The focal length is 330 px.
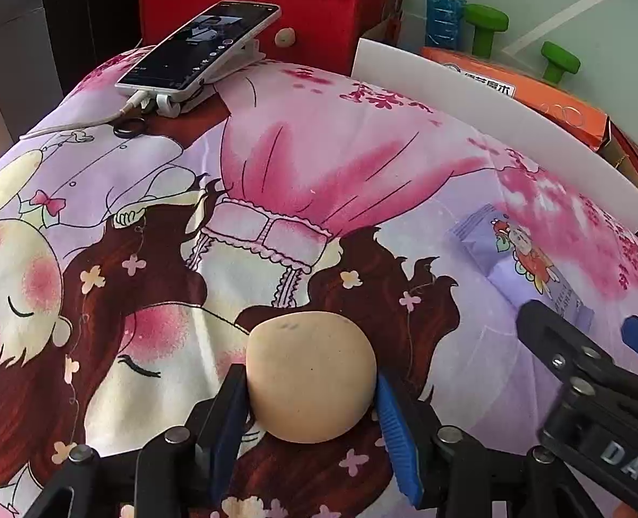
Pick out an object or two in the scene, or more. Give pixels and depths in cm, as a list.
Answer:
- stand [236, 62]: 26.8 cm
- cartoon-printed pink sheet [354, 144]: 21.2 cm

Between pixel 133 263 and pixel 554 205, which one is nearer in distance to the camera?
pixel 133 263

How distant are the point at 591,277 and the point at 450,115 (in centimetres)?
20.4

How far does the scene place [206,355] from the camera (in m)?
0.119

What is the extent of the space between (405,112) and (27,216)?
28.1 centimetres

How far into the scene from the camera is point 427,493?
5.7cm

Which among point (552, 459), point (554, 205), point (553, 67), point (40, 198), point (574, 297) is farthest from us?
point (553, 67)

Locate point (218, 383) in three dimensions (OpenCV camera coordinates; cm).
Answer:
(-3.8, 4.6, 11.4)

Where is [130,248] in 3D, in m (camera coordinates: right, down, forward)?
(-0.087, -0.007, 0.136)

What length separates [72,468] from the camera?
5.0 cm

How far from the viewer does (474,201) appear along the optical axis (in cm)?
20.1

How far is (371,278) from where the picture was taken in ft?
0.497

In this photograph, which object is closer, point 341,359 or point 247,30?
point 341,359

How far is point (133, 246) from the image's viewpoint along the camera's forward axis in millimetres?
137

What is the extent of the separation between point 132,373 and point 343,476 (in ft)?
0.293

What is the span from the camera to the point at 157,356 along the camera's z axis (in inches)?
4.52

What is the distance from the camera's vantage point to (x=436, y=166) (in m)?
0.215

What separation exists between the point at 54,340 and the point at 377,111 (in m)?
0.264
